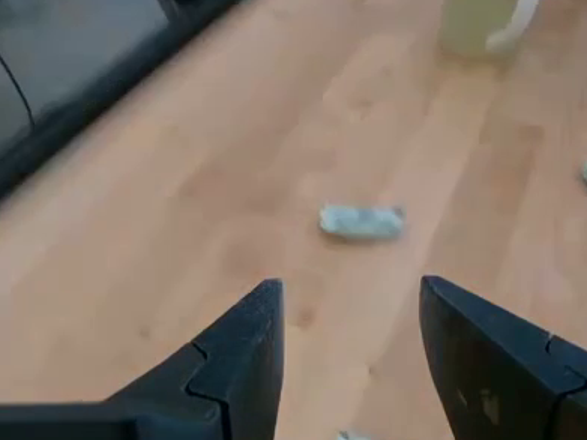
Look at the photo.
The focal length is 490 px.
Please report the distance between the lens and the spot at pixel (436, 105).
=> About 43 centimeters from the camera.
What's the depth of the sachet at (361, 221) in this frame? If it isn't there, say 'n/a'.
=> Somewhere near 34 centimeters.
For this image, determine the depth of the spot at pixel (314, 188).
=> It's roughly 37 centimeters from the lens.
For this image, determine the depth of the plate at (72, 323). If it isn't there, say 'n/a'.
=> n/a
